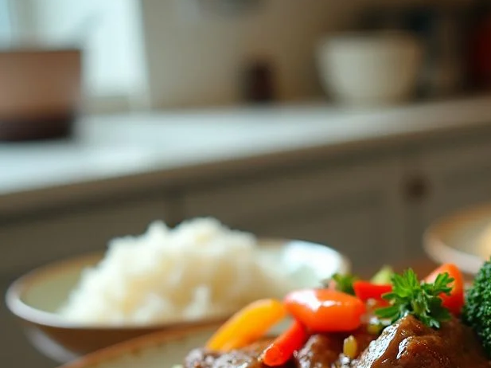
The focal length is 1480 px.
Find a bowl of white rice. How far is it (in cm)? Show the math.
Pixel: (160, 283)
Opposite edges: (13, 313), (343, 254)
Size in the image = √((343 − 13)² + (313 − 254)²) = 335 px
Actual size ≈ 15.1 cm
Distance from the camera = focal length × actual size / size in the image = 1480 × 15.1 / 335 = 66.7 cm
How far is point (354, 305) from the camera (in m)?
0.505
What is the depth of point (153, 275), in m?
0.661
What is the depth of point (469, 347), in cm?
49.3
